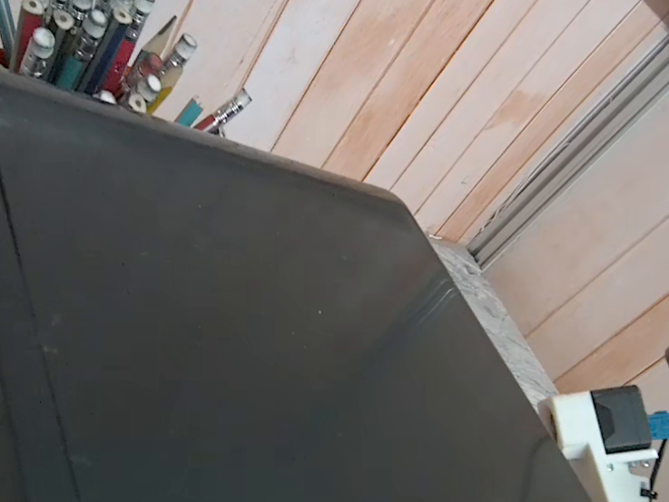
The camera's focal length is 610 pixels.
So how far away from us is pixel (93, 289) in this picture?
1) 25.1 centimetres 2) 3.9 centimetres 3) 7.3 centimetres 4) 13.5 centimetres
4) 13.5 centimetres
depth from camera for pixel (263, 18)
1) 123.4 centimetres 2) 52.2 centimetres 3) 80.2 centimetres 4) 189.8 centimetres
2) 52.2 centimetres
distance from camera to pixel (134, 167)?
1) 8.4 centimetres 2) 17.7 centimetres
2) 17.7 centimetres
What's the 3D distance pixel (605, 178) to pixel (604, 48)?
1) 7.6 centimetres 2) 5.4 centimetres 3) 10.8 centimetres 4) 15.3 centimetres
4) 15.3 centimetres
